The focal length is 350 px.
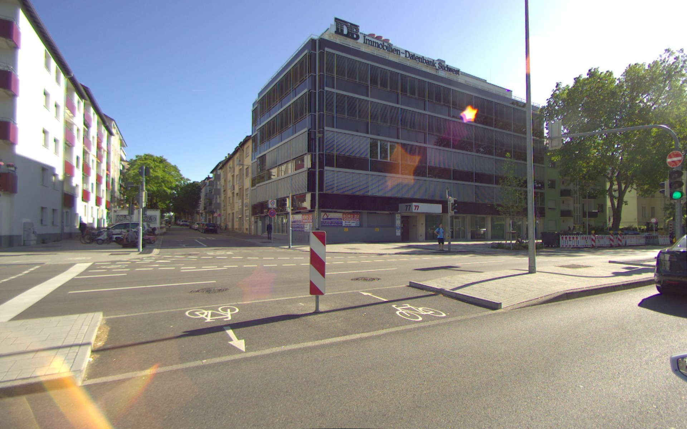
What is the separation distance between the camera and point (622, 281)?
8.55 meters

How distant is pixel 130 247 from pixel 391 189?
21.9 metres

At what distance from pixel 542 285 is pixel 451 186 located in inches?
1236

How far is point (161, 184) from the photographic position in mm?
58574

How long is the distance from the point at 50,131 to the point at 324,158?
21.3m

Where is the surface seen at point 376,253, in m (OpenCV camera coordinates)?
(1.55, 1.80, 18.11)

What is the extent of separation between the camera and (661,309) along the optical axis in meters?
6.42

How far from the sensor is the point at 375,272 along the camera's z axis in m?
10.2

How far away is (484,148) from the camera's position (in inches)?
1615

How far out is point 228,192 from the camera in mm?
60482

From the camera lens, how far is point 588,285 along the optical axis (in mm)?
7791

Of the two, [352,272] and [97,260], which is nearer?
[352,272]

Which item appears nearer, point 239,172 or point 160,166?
point 239,172

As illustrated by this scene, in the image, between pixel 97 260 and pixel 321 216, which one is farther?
pixel 321 216

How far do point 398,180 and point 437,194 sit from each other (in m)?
5.29

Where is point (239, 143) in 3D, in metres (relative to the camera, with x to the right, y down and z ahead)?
(-15.14, -10.14, 50.16)

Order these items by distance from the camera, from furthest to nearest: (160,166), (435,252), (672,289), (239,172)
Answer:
1. (160,166)
2. (239,172)
3. (435,252)
4. (672,289)

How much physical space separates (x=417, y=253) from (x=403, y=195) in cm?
1663

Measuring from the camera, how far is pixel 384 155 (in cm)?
3579

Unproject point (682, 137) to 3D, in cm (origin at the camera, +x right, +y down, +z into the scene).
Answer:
(3386, -772, 3551)

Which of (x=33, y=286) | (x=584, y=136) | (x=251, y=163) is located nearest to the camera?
(x=33, y=286)

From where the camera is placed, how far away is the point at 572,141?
3684 cm

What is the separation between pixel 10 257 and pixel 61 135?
68.2 feet
